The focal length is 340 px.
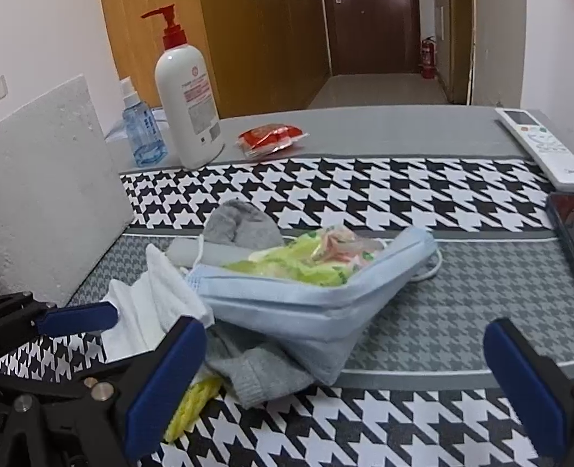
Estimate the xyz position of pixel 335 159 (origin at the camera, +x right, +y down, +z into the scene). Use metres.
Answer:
(0.050, -0.078, 0.341)

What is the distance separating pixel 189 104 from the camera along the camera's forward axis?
1.143 feet

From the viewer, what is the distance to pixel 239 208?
26.4cm

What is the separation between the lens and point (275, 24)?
1.940 m

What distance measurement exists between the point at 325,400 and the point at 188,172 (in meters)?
0.319

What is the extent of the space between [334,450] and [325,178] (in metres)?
0.240

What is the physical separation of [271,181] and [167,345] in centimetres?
25.2

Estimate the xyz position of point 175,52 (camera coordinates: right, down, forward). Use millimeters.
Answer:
(-131, -195, 317)

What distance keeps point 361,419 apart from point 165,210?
272 millimetres

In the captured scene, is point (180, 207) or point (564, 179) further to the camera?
point (180, 207)

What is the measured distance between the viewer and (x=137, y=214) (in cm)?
33.8

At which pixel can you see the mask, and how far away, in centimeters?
(311, 305), 12.3 centimeters

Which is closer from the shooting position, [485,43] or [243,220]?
[243,220]

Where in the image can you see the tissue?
[153, 305]

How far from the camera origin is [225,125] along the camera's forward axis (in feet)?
1.603

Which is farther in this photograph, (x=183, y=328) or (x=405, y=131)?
(x=405, y=131)

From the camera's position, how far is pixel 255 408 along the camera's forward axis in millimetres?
156

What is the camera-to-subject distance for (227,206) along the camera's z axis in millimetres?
258

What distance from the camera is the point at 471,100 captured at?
1696 millimetres
